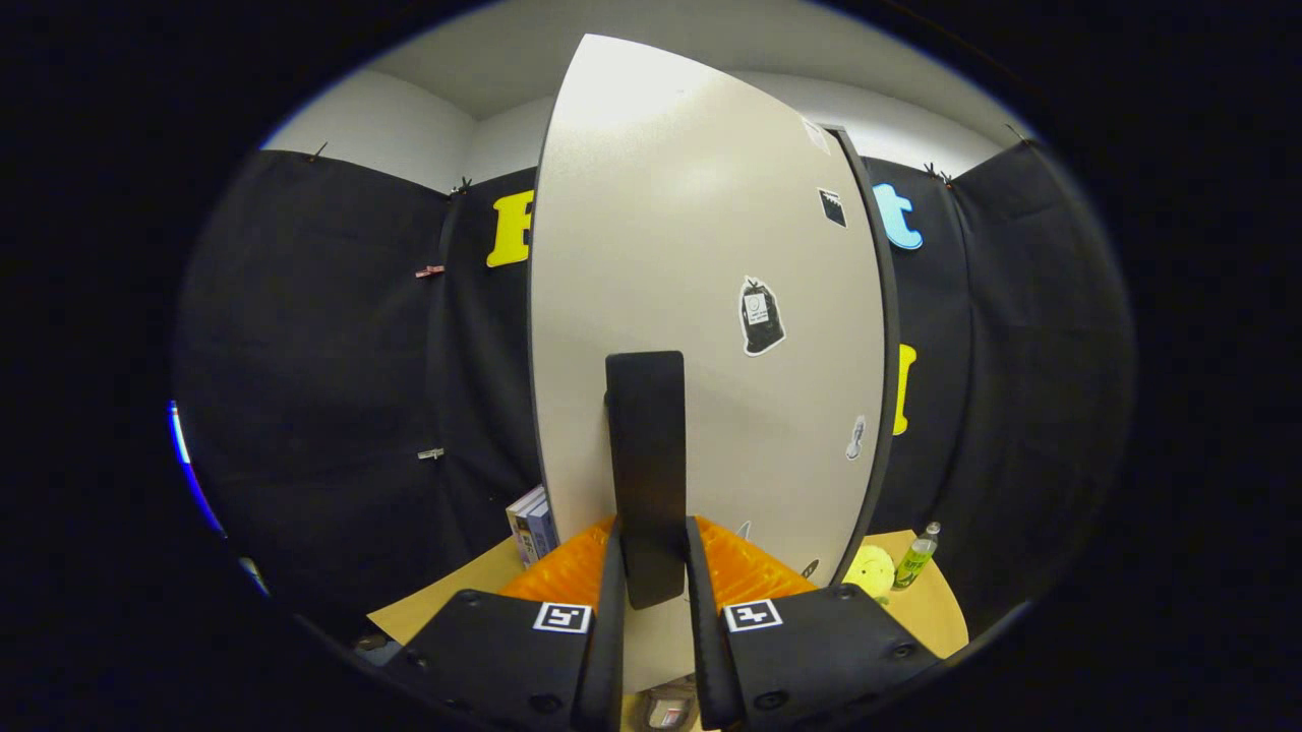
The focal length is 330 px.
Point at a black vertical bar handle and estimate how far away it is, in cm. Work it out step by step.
Location: (645, 437)
Endpoints: (613, 480), (686, 478)
Size in pixels = sqrt((686 - 613)^2 + (480 - 478)^2) = 73 px
Physical size ≈ 2.8 cm
Depth = focal length * physical size / size in pixels = 330 * 2.8 / 73 = 12.7 cm
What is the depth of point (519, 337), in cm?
87.6
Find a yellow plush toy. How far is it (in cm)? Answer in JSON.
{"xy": [871, 571], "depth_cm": 44.9}
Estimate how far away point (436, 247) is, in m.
0.89
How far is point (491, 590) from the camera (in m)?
0.51
